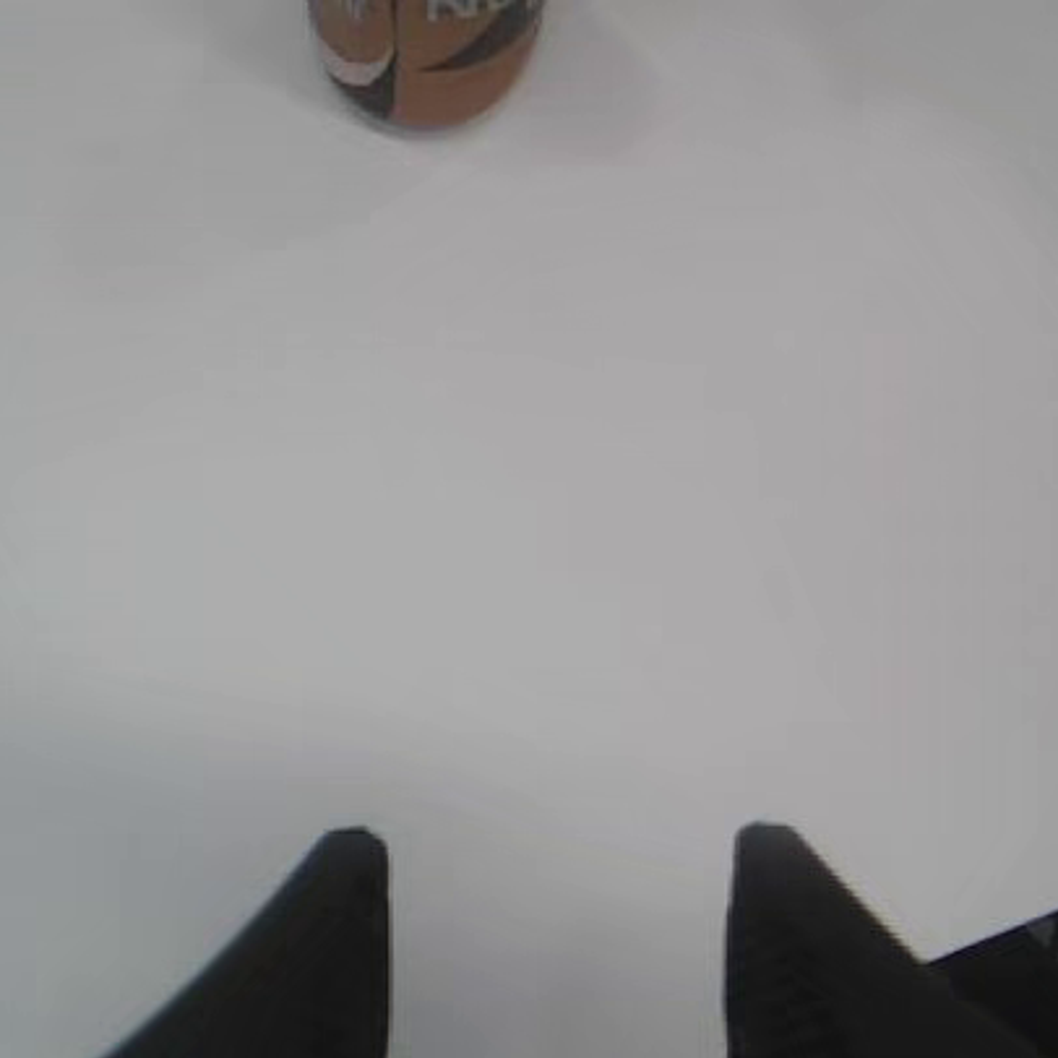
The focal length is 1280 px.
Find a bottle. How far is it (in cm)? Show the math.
Position in the image: (418, 63)
Edge pixels: (327, 63), (525, 63)
Apparent size = 525 - 327 = 198 px
Real size ~ 4.8 cm
Distance from the camera = focal length * real size / apparent size = 1280 * 4.8 / 198 = 31.0 cm
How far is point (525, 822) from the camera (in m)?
0.316
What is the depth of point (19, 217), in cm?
31.5
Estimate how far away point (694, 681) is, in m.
0.326
